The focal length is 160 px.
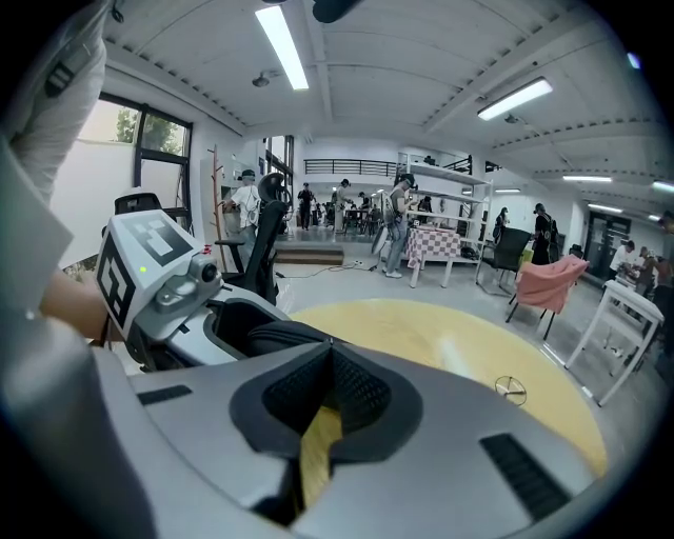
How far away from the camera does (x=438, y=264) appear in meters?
2.98

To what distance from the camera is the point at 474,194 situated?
8.964ft

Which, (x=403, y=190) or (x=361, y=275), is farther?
(x=361, y=275)

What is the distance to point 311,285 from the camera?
7.047 ft

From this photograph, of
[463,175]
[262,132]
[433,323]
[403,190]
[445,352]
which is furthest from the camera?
[262,132]

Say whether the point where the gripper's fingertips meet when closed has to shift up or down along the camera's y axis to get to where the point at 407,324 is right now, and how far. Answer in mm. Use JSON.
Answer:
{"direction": "down", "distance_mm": 60}

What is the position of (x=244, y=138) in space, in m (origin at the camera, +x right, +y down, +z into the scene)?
(-1.993, -2.826, 2.678)

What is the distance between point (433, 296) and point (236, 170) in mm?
3649

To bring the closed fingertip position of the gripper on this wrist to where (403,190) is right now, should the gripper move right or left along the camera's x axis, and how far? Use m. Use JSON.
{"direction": "right", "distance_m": 0.919}

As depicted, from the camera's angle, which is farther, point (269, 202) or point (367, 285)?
point (367, 285)

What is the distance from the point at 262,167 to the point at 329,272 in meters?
3.56

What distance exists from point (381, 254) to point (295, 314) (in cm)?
285.6

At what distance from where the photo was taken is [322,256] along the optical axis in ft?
9.82

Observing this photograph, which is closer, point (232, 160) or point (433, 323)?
point (433, 323)

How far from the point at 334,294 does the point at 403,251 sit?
120.6 cm

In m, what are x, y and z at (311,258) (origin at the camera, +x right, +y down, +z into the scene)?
(-0.446, -0.142, 2.951)

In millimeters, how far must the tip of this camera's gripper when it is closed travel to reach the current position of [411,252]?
2104

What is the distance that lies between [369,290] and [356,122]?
3.20m

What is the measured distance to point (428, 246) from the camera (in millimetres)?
1807

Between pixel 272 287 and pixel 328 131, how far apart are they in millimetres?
3337

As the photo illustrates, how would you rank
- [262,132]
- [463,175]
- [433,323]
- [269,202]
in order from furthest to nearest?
[262,132] → [463,175] → [269,202] → [433,323]

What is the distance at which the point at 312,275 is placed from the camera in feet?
8.10

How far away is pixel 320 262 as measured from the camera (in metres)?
2.92

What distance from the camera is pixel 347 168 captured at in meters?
4.85

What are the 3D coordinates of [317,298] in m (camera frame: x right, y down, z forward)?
(-0.207, 0.384, 1.853)

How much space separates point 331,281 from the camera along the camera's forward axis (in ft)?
7.37

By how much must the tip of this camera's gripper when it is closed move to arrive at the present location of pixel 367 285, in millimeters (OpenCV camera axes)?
(440, 216, 2016)
